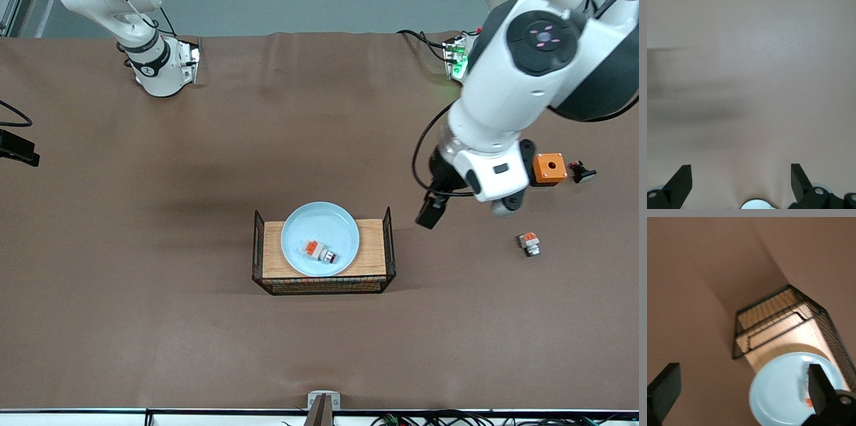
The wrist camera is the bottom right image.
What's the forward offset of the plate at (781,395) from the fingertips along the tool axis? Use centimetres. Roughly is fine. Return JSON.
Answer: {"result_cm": 26}
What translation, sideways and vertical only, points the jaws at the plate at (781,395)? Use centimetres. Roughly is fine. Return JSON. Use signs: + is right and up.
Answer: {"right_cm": 6, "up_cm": -17}
